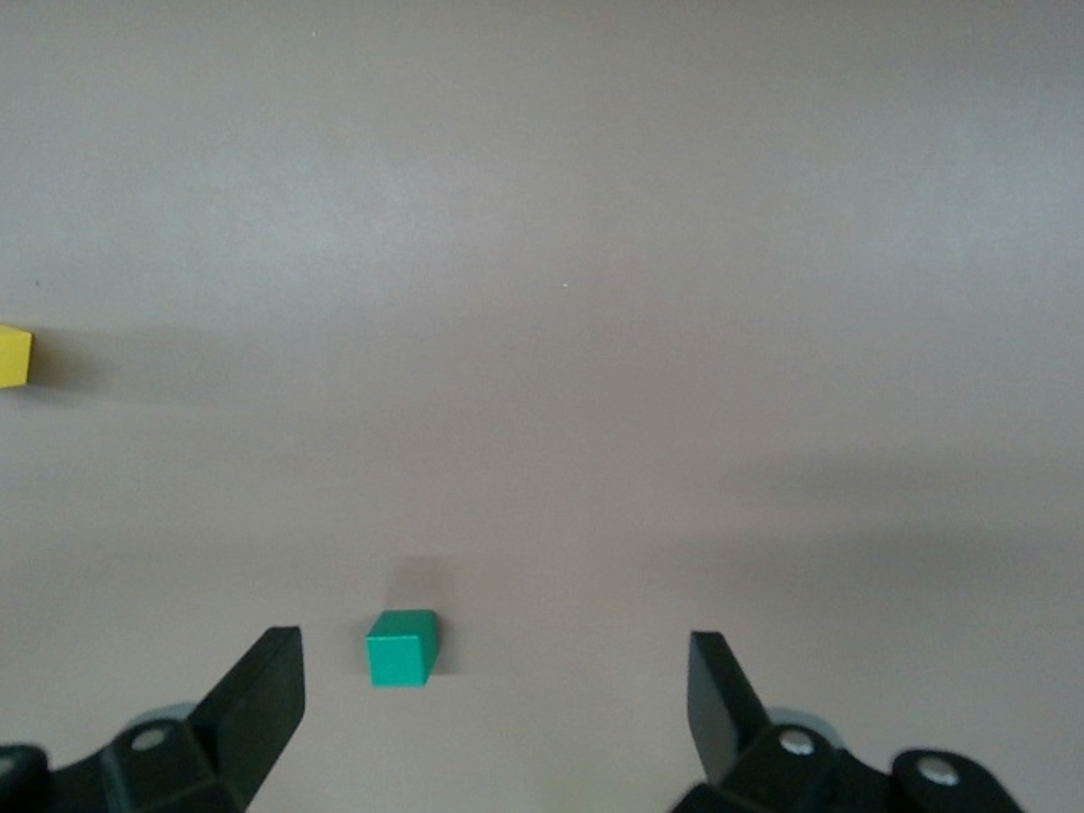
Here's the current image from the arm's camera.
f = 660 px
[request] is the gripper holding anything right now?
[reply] No, it's empty.
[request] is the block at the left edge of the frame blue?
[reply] No, it's yellow.
[request] How wide must the gripper open to fit around the dark green cube @ (403,647)?
[reply] 65 millimetres
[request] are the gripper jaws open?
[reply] Yes, the two black fingers are spread well apart.
